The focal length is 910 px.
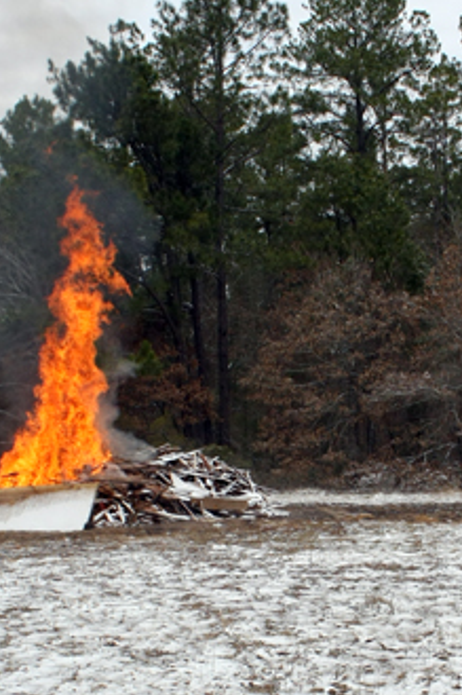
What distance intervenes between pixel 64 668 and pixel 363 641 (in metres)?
2.06

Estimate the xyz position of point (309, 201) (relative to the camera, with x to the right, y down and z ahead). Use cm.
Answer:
(231, -422, 2763)

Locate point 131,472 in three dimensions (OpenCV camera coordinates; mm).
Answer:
(-1752, 2204, 16023)

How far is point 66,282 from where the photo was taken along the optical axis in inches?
811

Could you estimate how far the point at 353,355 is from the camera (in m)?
24.6

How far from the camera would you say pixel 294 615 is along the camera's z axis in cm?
701

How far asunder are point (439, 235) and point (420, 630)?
23554 millimetres

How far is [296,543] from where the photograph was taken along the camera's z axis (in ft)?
37.8

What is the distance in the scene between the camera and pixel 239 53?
27670mm

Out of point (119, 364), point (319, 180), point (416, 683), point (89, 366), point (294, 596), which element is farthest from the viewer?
point (319, 180)

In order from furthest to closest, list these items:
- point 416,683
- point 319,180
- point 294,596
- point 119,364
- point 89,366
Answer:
point 319,180
point 119,364
point 89,366
point 294,596
point 416,683

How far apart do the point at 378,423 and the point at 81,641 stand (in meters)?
20.7

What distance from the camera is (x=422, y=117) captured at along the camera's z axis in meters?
28.7

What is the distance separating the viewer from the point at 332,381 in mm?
25550

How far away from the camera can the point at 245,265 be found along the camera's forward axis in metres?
27.0

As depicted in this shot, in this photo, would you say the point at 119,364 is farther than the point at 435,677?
Yes

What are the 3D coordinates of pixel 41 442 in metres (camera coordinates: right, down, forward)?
(-3.65, 1.84, 17.54)

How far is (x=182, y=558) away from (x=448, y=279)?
53.3ft

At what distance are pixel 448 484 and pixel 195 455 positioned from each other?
315 inches

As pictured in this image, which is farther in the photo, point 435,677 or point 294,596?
point 294,596

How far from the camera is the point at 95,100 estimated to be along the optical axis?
25.7 metres

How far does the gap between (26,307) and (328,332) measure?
7792 millimetres

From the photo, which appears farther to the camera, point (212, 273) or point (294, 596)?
point (212, 273)
